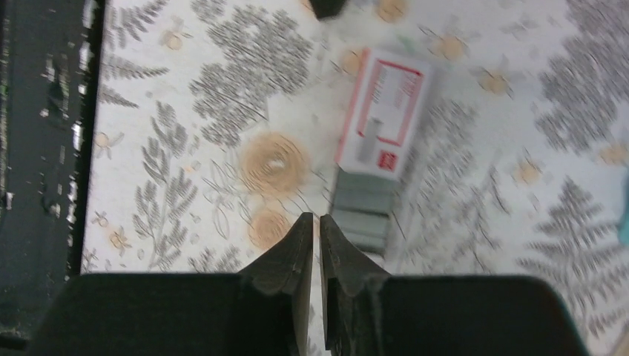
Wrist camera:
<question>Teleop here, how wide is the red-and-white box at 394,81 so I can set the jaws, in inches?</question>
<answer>1.6</answer>
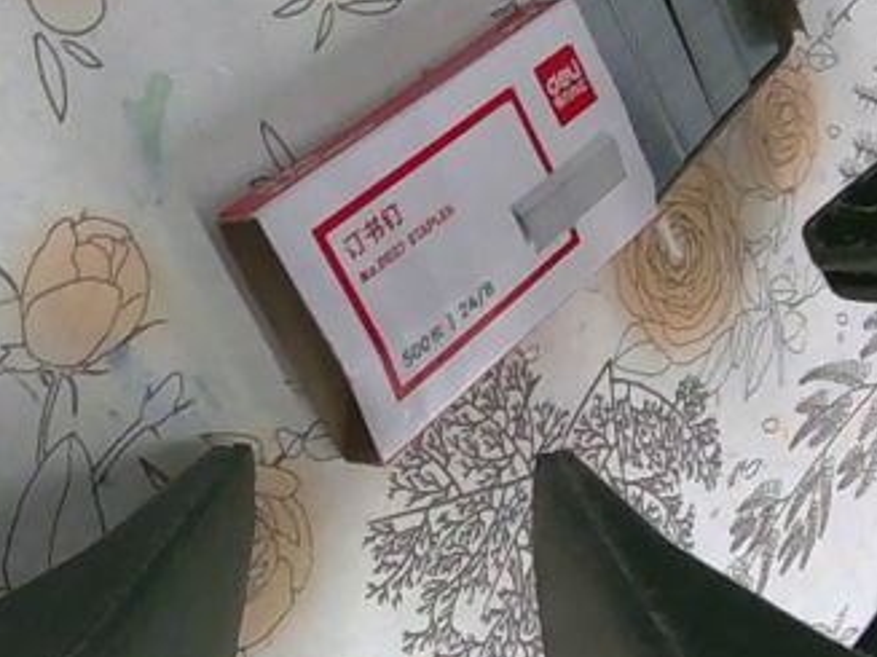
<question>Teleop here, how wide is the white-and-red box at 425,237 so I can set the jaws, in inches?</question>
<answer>1.5</answer>
